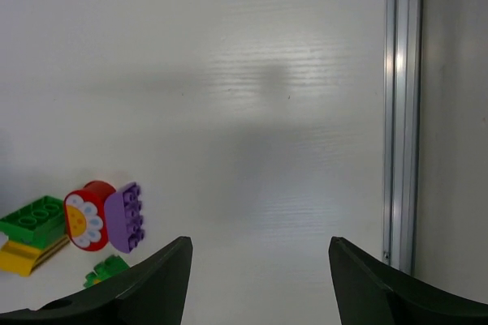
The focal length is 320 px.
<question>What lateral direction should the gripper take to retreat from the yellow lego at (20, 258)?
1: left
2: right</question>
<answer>2</answer>
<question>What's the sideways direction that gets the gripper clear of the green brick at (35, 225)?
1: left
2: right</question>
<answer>2</answer>
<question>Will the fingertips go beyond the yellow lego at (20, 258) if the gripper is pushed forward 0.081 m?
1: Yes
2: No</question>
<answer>1</answer>
